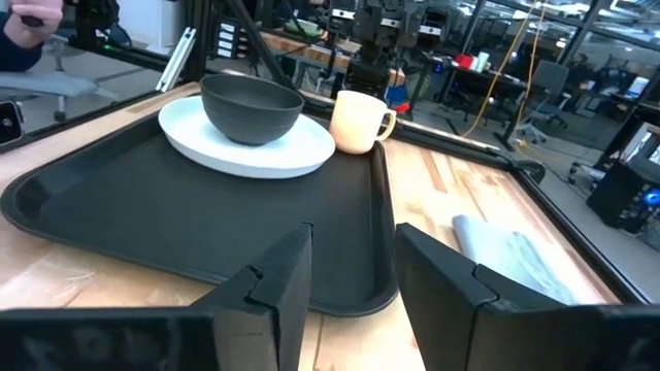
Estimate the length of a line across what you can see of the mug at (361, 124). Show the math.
True size ≈ 10.3 cm
Edges: (353, 153), (370, 96)
Size in the image = sqrt((370 - 353)^2 + (153 - 96)^2) = 59 px
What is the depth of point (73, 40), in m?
0.720
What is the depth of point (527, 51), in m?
4.036
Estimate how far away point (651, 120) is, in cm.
306.3
